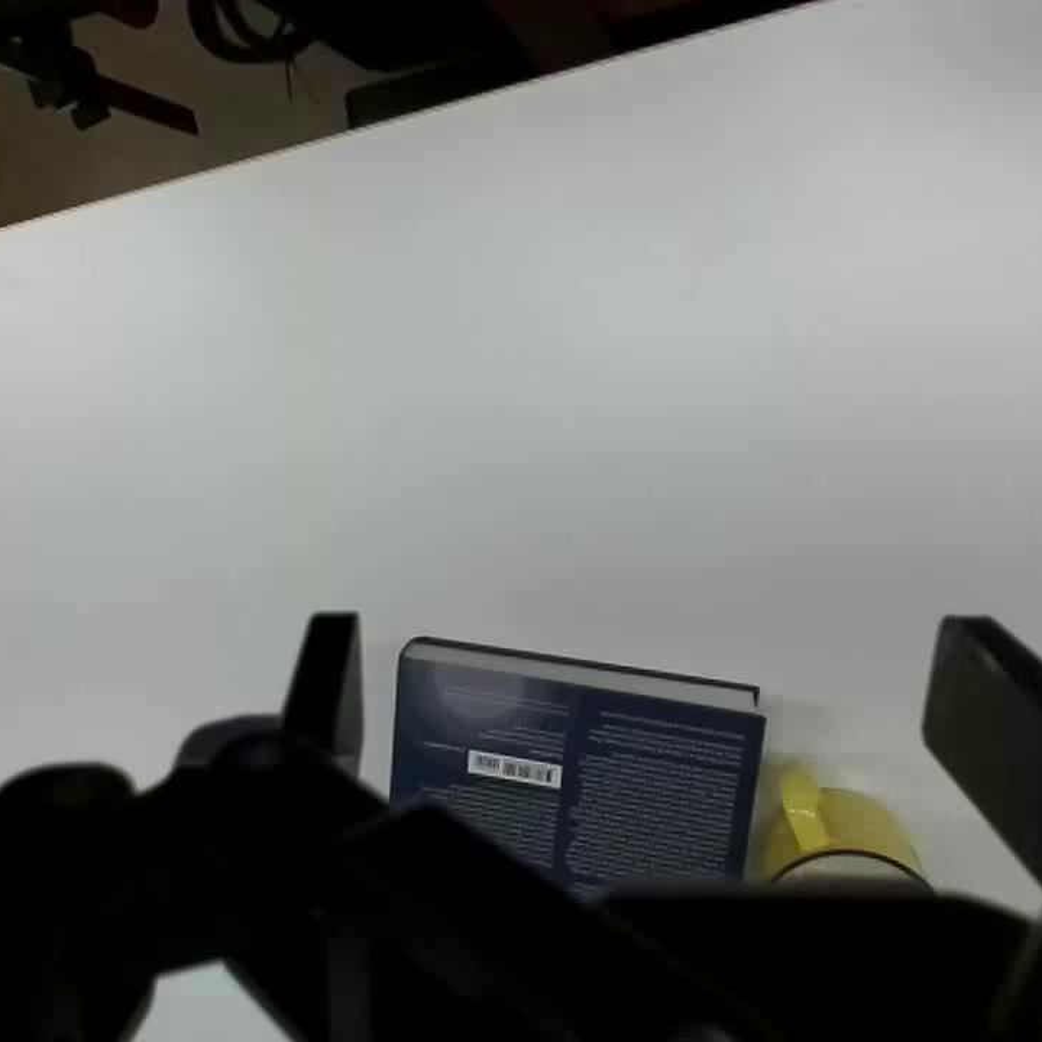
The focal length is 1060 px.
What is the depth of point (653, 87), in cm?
55.3
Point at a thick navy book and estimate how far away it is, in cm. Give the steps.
Location: (592, 757)
Edge pixels: (392, 750), (753, 803)
Size in the image = √((753 - 392)² + (803 - 750)²) = 365 px
Actual size ≈ 20.6 cm
Distance from the camera = focal length × actual size / size in the image = 1060 × 20.6 / 365 = 59.8 cm
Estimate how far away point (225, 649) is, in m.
0.688
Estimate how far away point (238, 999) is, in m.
0.736
